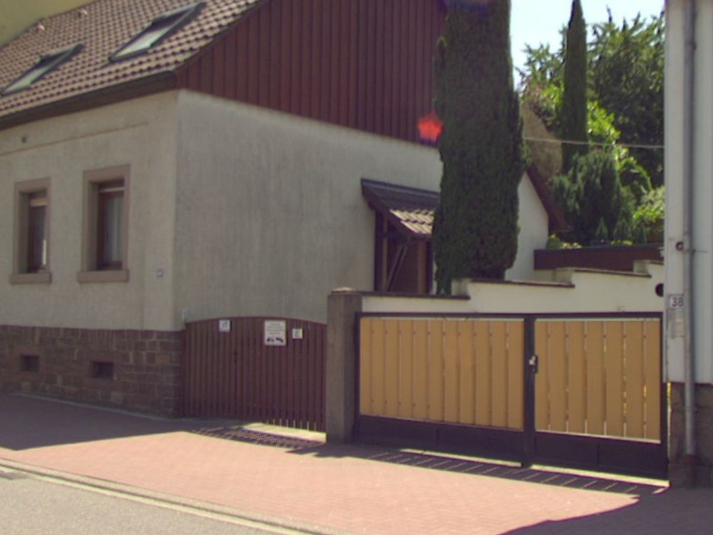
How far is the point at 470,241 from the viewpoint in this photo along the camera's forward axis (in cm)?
1305

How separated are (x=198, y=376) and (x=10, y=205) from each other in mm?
5753

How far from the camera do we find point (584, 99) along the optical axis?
28.1 m

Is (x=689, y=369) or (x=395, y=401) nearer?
(x=689, y=369)

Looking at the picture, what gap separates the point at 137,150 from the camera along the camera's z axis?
45.5 feet

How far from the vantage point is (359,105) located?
1605cm

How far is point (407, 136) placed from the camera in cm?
1691

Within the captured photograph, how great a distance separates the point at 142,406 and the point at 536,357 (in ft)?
21.5

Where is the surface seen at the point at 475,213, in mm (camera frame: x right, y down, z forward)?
(1660, -735, 13064)

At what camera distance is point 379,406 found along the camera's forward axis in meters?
10.6

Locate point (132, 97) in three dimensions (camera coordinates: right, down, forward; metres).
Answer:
(-3.25, -2.40, 13.78)

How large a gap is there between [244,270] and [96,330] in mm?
2489

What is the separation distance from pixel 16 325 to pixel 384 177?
6754 millimetres

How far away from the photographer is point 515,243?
43.0 feet

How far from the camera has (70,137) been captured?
1500cm

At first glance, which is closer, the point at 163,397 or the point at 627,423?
the point at 627,423

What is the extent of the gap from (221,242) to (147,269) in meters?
1.12

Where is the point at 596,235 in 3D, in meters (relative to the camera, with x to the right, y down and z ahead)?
(5.67, -0.72, 22.08)

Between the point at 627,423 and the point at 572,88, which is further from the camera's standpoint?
the point at 572,88

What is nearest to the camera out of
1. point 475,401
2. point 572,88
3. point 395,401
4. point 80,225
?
point 475,401

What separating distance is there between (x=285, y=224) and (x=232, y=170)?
4.24ft

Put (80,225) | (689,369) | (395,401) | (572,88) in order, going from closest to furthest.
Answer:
(689,369), (395,401), (80,225), (572,88)

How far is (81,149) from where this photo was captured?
48.8ft
